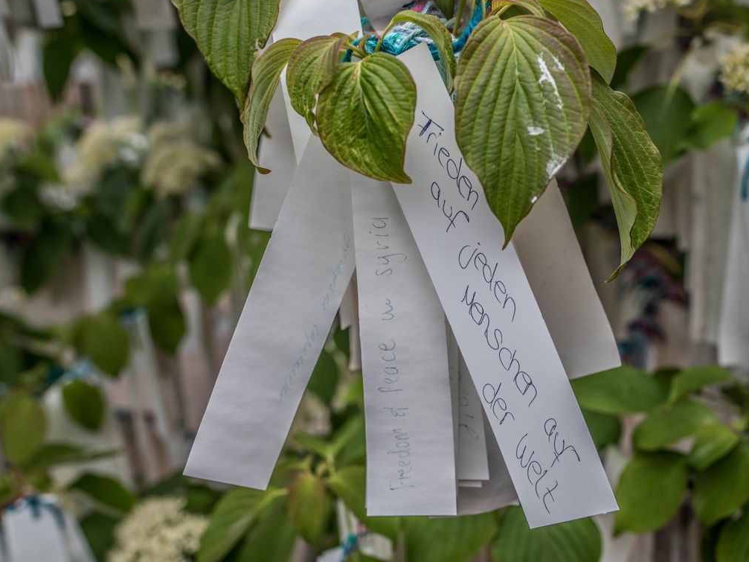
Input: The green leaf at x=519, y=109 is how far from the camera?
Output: 248 millimeters.
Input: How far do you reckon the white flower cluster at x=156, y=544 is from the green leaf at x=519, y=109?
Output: 377 millimeters.
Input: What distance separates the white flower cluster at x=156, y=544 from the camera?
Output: 494 millimeters.
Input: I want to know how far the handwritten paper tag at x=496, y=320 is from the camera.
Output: 279 millimeters.
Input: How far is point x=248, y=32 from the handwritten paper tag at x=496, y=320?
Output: 135 millimeters.
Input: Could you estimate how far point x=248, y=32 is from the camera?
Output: 281 millimeters.
